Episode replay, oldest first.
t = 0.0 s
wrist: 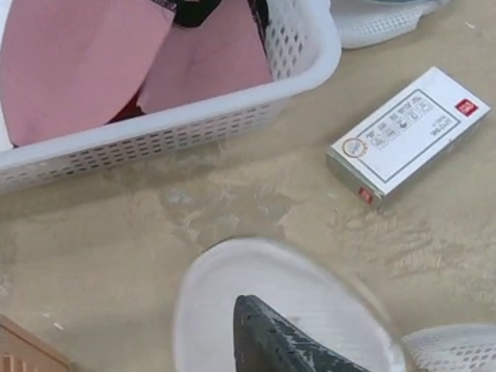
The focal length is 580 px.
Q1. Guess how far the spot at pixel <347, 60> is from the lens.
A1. around 21.0 inches

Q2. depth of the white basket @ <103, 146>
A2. around 16.3 inches

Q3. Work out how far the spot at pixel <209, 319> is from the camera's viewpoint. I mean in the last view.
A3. around 16.5 inches

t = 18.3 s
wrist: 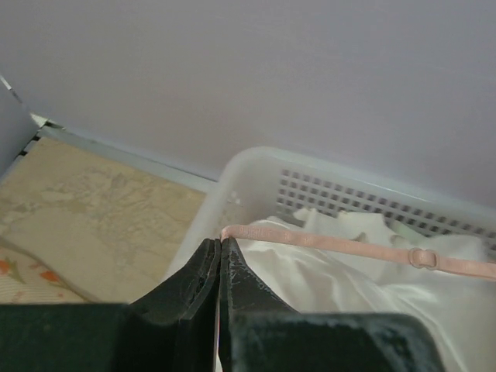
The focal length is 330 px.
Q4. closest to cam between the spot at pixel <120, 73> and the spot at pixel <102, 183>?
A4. the spot at pixel <120, 73>

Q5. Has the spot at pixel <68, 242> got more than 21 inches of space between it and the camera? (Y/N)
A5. N

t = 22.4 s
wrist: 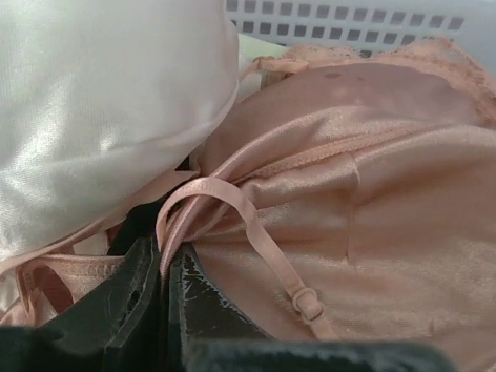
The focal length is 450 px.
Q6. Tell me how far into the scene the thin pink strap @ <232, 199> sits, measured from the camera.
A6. around 5.8 inches

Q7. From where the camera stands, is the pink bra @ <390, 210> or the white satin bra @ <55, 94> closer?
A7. the white satin bra

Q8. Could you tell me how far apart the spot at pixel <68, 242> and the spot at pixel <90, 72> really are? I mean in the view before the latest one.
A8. around 7.9 inches

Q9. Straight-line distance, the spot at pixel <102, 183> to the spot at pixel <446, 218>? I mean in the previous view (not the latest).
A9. around 15.5 inches

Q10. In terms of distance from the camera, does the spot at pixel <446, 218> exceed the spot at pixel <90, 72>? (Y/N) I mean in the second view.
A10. N

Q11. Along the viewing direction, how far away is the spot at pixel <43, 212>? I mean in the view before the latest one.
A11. around 16.4 inches

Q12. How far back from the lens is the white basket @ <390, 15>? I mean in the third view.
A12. around 10.3 inches

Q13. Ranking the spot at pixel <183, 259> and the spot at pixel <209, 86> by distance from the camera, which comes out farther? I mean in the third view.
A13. the spot at pixel <209, 86>

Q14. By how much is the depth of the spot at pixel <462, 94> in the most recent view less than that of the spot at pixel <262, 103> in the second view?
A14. 3.2 inches

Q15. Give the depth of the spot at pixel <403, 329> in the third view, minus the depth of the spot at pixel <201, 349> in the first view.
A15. -9.7 inches

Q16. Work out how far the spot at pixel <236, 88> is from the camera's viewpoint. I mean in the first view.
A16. around 18.3 inches

